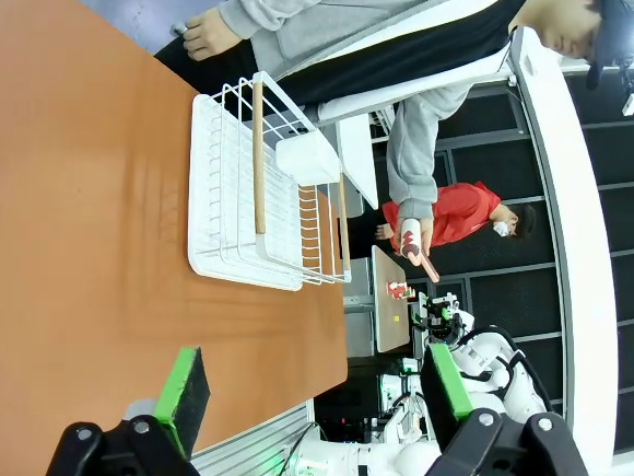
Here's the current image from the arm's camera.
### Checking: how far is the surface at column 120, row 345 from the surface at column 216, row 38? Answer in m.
Best guess: 0.546 metres.

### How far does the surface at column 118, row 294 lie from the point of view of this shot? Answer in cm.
Estimated at 42.8 centimetres.

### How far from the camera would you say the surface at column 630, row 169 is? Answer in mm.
2649 millimetres or so.

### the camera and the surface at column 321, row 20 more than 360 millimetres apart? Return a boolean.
true

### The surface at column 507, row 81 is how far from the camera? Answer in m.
Estimated at 3.210 metres.

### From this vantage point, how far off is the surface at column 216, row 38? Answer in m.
0.649 metres or so.

